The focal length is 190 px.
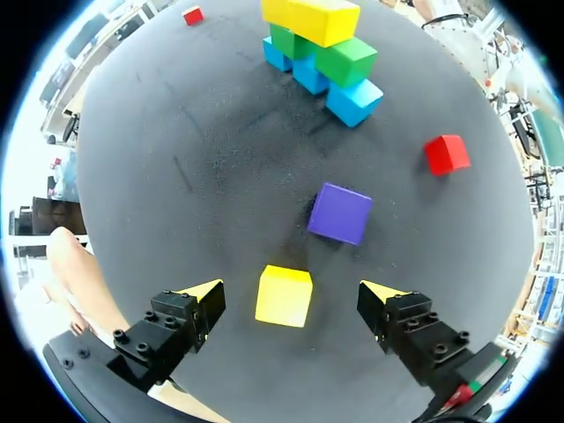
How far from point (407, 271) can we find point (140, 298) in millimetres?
260

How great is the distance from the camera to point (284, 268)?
131 millimetres

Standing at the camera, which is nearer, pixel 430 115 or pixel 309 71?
pixel 309 71

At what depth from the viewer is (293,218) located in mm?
134

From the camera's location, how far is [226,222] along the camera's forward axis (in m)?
0.14

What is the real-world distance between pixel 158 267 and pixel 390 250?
20.3cm

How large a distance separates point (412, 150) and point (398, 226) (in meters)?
0.07

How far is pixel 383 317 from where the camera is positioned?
0.07 m

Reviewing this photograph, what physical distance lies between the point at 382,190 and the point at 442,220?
75 millimetres

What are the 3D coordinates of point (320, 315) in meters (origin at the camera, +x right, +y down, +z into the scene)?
(0.024, 0.080, 0.131)

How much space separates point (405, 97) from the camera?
137 millimetres

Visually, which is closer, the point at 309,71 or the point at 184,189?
the point at 309,71

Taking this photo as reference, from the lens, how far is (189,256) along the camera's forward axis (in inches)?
5.27

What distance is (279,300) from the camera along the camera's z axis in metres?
0.10

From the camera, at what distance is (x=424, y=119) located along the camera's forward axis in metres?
0.14

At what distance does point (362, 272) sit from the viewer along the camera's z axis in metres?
0.13

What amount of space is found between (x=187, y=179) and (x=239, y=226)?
2.45 inches

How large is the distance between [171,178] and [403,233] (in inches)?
8.00

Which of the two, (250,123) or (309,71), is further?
(250,123)

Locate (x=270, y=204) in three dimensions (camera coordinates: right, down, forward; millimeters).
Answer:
(-15, -8, 135)

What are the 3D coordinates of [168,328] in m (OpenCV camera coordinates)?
(-0.046, 0.043, 0.049)
